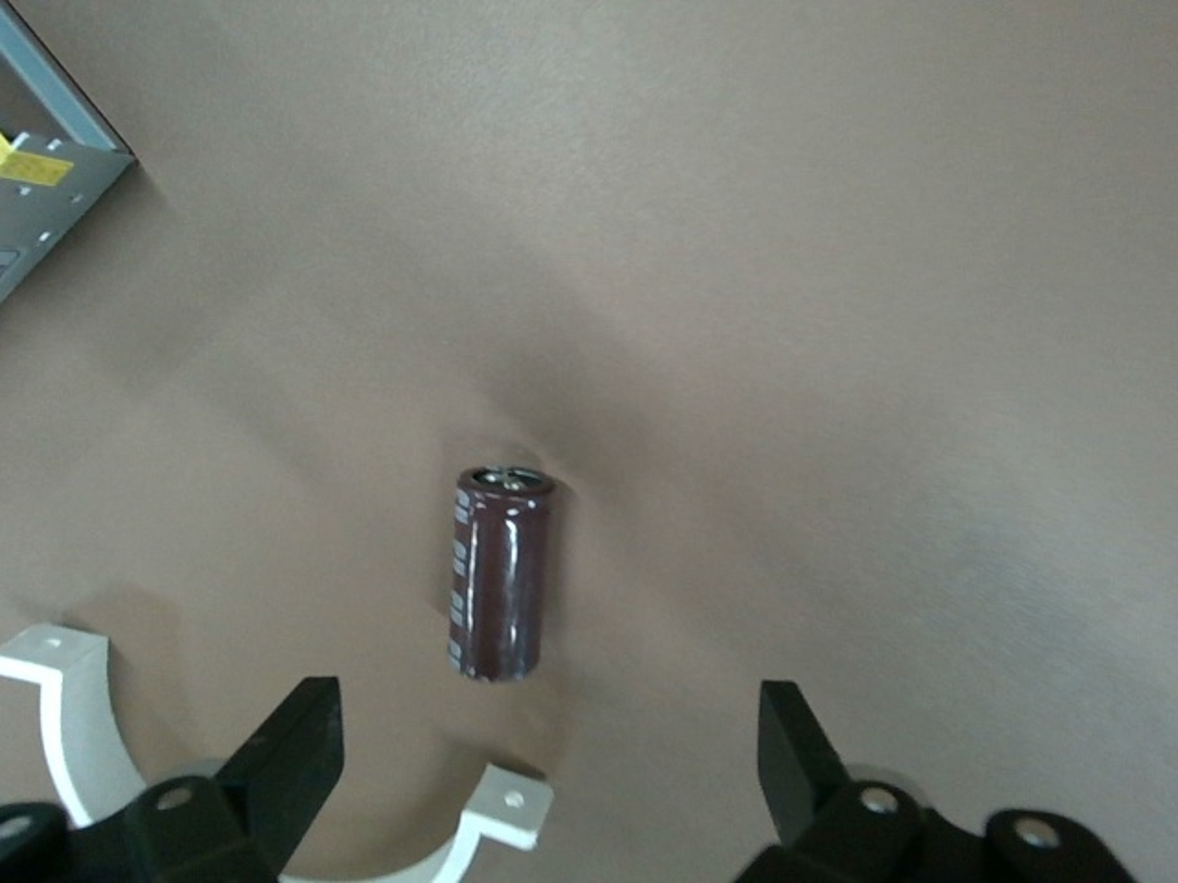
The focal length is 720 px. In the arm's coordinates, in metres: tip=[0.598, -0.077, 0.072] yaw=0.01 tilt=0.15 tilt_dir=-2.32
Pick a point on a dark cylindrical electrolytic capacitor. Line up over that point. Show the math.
Dark cylindrical electrolytic capacitor: at (501, 501)
Where the gripper would land: (587, 591)
Error right in the picture ~ -0.022 m
Error up in the picture ~ 0.038 m
Picture right, in the arm's axes = (cos(yaw), sin(yaw)) = (cos(0.01), sin(0.01)) = (1.000, 0.010)
Picture up, in the arm's axes = (-sin(yaw), cos(yaw)) = (-0.010, 1.000)
Move = error right * picture right + error up * picture up = -0.022 * (1.000, 0.010) + 0.038 * (-0.010, 1.000) = (-0.022, 0.038) m
New position = tip + move = (0.598, -0.077) + (-0.022, 0.038) = (0.576, -0.039) m
Length of the move = sqrt((-0.022)**2 + 0.038**2) = 0.044 m
Lined up already (within 0.02 m)? 0.044 >= 0.02, so no
